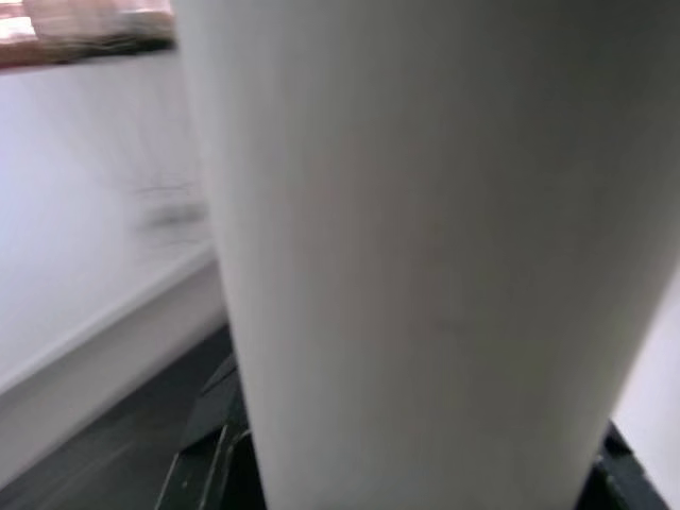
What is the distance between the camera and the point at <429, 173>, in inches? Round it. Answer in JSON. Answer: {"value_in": 2}
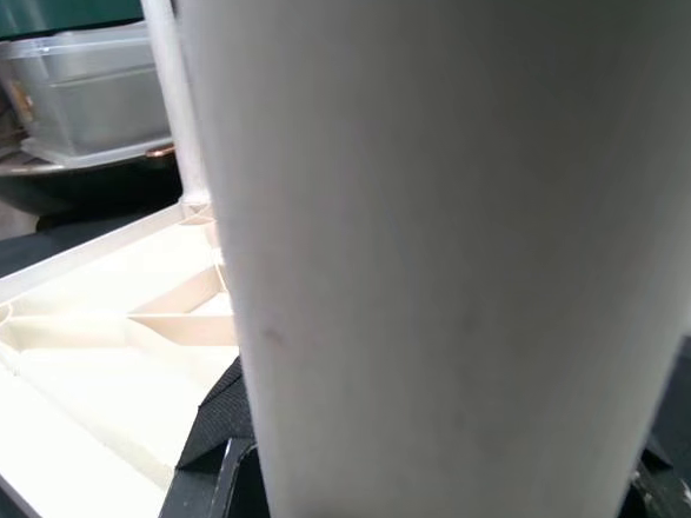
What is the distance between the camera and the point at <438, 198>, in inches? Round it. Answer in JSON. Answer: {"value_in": 2}
